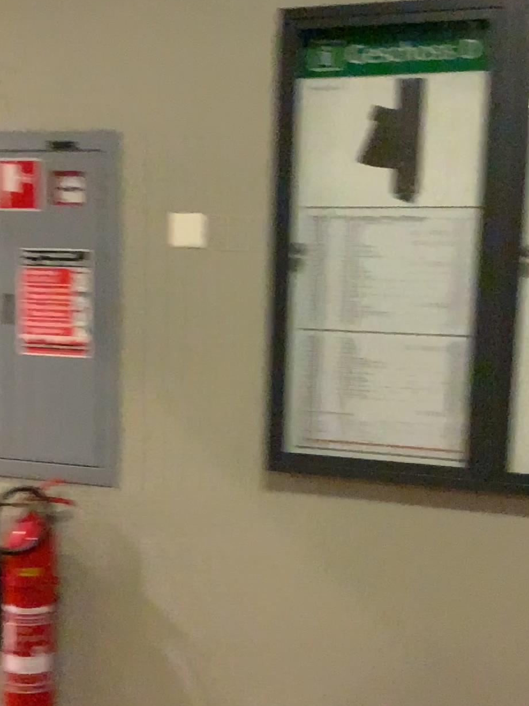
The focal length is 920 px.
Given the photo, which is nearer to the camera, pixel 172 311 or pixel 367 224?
pixel 367 224

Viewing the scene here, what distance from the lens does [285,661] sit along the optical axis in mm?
2416

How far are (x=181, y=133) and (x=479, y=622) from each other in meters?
1.44

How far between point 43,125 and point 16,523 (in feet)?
3.56

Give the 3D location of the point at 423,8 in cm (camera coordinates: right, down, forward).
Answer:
(37, -80, 217)

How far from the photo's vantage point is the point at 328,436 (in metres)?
2.34

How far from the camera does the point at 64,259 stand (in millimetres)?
2473

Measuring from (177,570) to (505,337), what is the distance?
1.06 m

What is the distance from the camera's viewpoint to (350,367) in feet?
7.58

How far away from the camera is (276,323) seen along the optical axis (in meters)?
2.34

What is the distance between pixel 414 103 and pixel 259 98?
0.39 m

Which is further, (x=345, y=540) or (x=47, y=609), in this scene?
(x=47, y=609)

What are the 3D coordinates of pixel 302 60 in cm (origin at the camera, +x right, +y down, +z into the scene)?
(9, -71, 225)

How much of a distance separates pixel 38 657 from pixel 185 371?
3.03 ft

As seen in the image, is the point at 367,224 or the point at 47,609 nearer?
the point at 367,224

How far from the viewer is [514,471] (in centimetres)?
221

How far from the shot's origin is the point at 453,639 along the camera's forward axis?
7.57ft

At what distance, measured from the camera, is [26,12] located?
8.03ft

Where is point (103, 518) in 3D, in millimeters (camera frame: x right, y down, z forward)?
(-445, 459, 2524)

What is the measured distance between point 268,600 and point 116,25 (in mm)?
1553

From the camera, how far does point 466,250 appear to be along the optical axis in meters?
2.22
